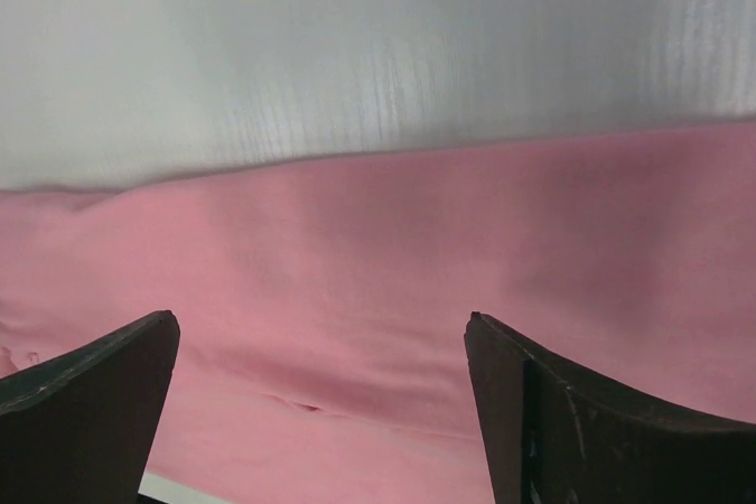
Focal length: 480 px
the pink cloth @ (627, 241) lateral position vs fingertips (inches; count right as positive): 3.7
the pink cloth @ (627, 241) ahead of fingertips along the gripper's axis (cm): 1.6
